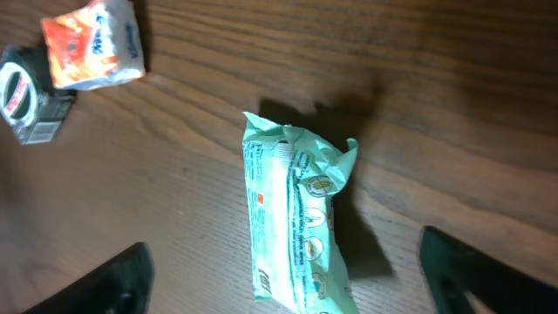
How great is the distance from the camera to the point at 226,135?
0.638 ft

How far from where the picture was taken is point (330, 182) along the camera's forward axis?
0.429 ft

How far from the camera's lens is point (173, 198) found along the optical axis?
0.734 ft

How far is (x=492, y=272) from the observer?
0.06 m

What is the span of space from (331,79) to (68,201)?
0.925ft

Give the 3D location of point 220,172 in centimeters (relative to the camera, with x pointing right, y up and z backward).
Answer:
(-4.0, -1.2, -20.2)

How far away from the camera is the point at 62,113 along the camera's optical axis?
0.25 metres

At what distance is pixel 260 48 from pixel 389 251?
0.14 m

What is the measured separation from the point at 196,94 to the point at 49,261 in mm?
281

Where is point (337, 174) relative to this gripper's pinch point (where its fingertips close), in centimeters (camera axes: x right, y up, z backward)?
(2.8, 2.7, -3.4)

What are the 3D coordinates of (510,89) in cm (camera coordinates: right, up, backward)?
(10.8, 3.1, -12.9)

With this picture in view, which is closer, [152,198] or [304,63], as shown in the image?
[304,63]

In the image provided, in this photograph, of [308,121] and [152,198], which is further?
[152,198]

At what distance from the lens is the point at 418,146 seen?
0.487 feet

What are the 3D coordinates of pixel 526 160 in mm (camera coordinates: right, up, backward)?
(117, -2, -131)

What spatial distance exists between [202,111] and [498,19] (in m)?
0.17

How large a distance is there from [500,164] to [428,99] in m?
0.05

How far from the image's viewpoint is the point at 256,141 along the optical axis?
15.8 cm

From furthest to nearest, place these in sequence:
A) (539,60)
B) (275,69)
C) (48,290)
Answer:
(48,290)
(275,69)
(539,60)

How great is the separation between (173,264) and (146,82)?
0.15 meters

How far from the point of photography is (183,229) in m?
0.23

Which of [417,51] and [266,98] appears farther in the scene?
[266,98]

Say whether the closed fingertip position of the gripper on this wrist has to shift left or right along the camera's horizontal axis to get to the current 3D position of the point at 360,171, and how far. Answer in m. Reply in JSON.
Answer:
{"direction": "right", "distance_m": 0.048}

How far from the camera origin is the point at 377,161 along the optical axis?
0.16m

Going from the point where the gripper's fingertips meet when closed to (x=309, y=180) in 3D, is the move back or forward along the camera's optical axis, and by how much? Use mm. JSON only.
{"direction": "forward", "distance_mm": 39}

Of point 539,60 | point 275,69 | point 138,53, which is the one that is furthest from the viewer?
point 138,53

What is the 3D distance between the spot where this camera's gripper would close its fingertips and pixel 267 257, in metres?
0.07
